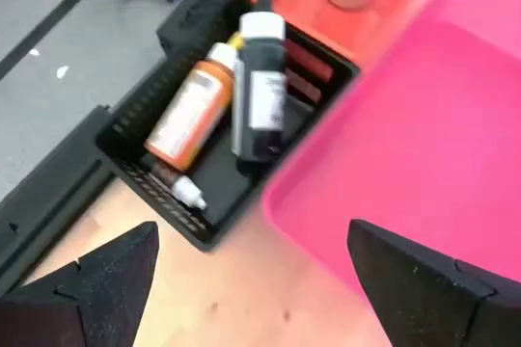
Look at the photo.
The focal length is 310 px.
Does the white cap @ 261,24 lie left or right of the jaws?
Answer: right
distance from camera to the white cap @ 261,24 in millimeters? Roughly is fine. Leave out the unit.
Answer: 200
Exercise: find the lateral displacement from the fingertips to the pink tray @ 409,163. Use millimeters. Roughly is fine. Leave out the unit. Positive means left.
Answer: -132
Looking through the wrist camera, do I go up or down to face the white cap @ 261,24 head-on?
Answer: up
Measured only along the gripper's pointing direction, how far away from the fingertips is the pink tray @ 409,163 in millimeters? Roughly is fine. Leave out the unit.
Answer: 130
